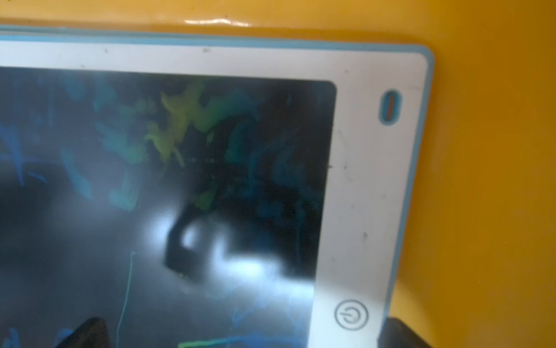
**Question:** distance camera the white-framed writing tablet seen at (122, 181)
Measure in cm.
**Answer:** 10.7

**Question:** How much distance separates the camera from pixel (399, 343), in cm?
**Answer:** 9.3

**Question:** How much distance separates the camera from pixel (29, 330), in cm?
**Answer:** 13.1

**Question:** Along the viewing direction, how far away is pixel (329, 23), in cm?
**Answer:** 9.6

